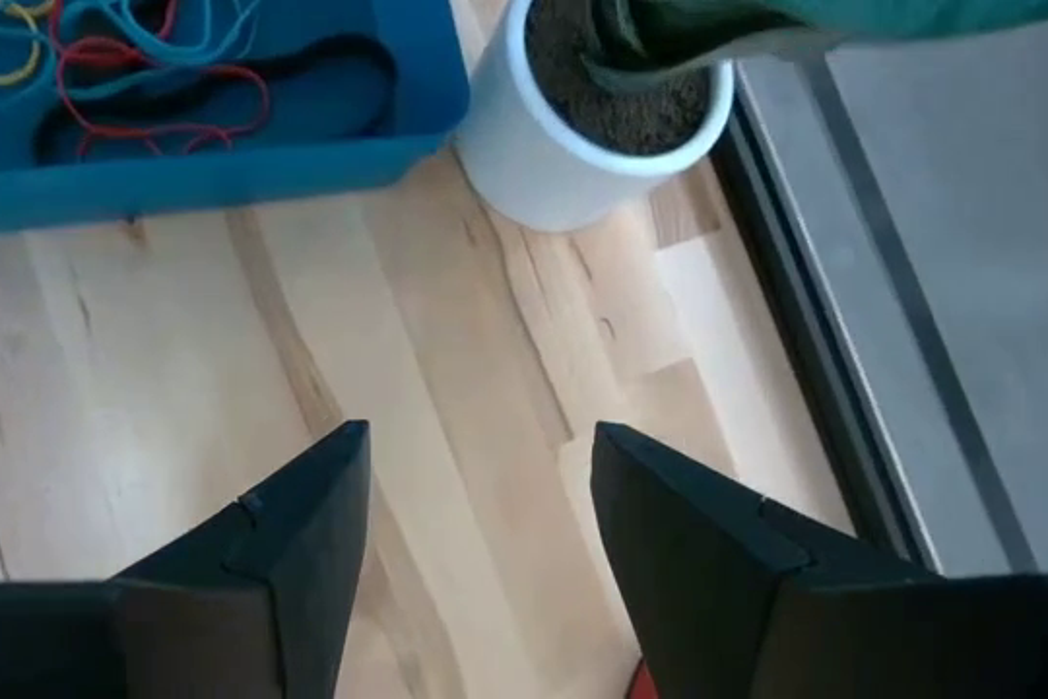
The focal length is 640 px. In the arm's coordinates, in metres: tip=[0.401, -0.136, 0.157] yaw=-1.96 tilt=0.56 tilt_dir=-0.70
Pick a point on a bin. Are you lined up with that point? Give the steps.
Bin: pixel (206, 164)
Where the gripper would land: (384, 458)
Offset right in the picture ≈ -0.069 m
Offset up in the picture ≈ 0.096 m
Picture right, in the arm's axes = (cos(yaw), sin(yaw)) = (cos(-1.96), sin(-1.96)) = (-0.379, -0.925)
Picture up, in the arm's axes = (-sin(yaw), cos(yaw)) = (0.925, -0.379)
Move = offset right × picture right + offset up × picture up = -0.069 × (-0.379, -0.925) + 0.096 × (0.925, -0.379) = (0.115, 0.027) m
New position = tip + move = (0.401, -0.136) + (0.115, 0.027) = (0.516, -0.109) m
Distance to move = √(0.115² + 0.027²) = 0.118 m
Lined up (within 0.02 m)? 0.118 ≥ 0.02, so no
